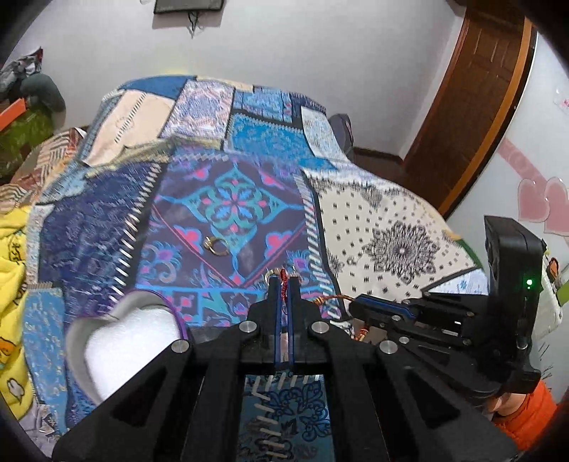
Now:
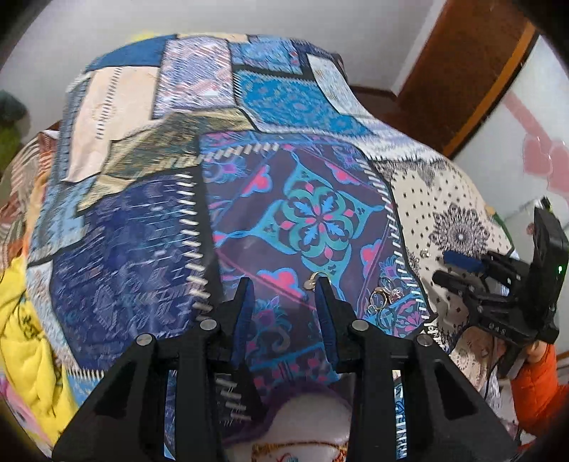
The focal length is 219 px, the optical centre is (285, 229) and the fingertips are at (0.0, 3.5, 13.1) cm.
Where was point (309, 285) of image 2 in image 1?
[206, 244]
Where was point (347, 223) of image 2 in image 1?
[257, 210]
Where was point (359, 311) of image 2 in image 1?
[248, 281]
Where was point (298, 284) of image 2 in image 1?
[200, 242]
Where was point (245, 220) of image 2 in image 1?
[179, 193]
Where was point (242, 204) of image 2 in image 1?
[181, 183]
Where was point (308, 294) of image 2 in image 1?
[204, 251]
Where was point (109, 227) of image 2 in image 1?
[100, 185]
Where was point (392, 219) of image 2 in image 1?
[311, 219]
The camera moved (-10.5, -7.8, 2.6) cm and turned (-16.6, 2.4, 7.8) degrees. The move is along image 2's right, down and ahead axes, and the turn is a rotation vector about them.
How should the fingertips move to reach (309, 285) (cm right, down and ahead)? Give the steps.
Same point in image 1: (206, 244)
Lens distortion: small
With the camera's turn undone = (206, 244) rotated by (16.6, -2.4, -7.8) degrees = (193, 191)
Shift in x = 193 - 309 = -116 px
Pixels from centre = 193 - 285 = -92 px
Depth = (focal length × move right - pixels from centre × move ahead) / shift = (219 × (-10.5) - (-92) × 2.6) / (-116) = (-2299.5 - (-239.2)) / (-116) = -2060.3 / (-116) = 17.8 cm
Right of the camera ≈ 2.0 cm
Down from the camera ≈ 4.7 cm
Offset = (right, down, depth) - fingertips = (2.0, 4.7, 17.8) - (0.0, 3.5, 13.1) = (2.0, 1.2, 4.7) cm
Would the fingertips close on that exact spot? no
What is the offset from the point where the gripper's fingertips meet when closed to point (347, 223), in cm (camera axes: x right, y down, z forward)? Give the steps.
Same point in image 1: (257, 210)
Lens distortion: small
With the camera's turn undone = (257, 210) rotated by (16.6, -2.4, -7.8) degrees = (238, 147)
Shift in x = 238 - 347 = -109 px
Pixels from centre = 238 - 285 = -47 px
Depth = (focal length × move right - pixels from centre × move ahead) / shift = (219 × (-10.5) - (-47) × 2.6) / (-109) = (-2299.5 - (-122.2)) / (-109) = -2177.3 / (-109) = 20.0 cm
Right of the camera = (x - centre x) × depth / focal length = (347 - 285) × 20.0 / 219 = 5.7 cm
Down from the camera = (y - centre y) × depth / focal length = (223 - 229) × 20.0 / 219 = -0.5 cm
Offset = (right, down, depth) - fingertips = (5.7, -0.5, 20.0) - (0.0, 3.5, 13.1) = (5.7, -4.0, 6.9) cm
Would the fingertips close on that exact spot? no
